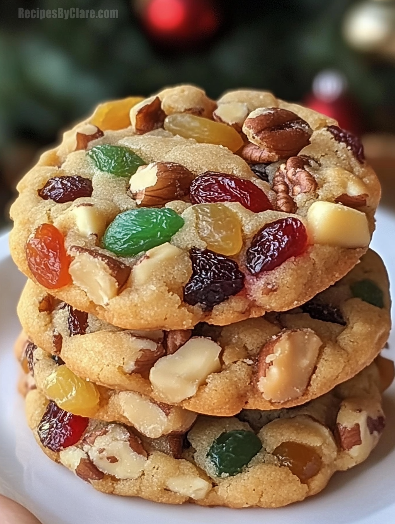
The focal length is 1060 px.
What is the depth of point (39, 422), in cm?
23.0
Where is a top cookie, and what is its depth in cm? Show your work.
Position in the image: (196, 209)
Edge pixels: (12, 232), (379, 191)
Size in the image = √((379 − 12)² + (232 − 191)²) = 369 px
True size ≈ 7.5 cm
Distance from the camera = focal length × true size / size in the image = 1060 × 7.5 / 369 = 21.5 cm
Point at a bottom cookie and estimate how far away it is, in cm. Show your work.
Position in the image: (223, 449)
Edge pixels: (52, 459), (380, 433)
Size in the image = √((380 − 52)² + (459 − 433)²) = 329 px
True size ≈ 6.8 cm
Distance from the camera = focal length × true size / size in the image = 1060 × 6.8 / 329 = 21.9 cm
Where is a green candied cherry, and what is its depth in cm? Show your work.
Position in the image: (140, 230)
Edge pixels: (103, 243), (181, 218)
Size in the image = √((181 − 103)² + (243 − 218)²) = 82 px
True size ≈ 1.6 cm
Distance from the camera = focal length × true size / size in the image = 1060 × 1.6 / 82 = 20.7 cm
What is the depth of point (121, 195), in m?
0.22
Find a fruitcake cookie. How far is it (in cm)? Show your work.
Position in the image: (227, 349)
Edge pixels: (33, 341), (387, 336)
Size in the image = √((387 − 33)² + (341 − 336)²) = 354 px
True size ≈ 7.0 cm
Distance from the camera = focal length × true size / size in the image = 1060 × 7.0 / 354 = 21.0 cm
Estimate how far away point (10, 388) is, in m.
0.25
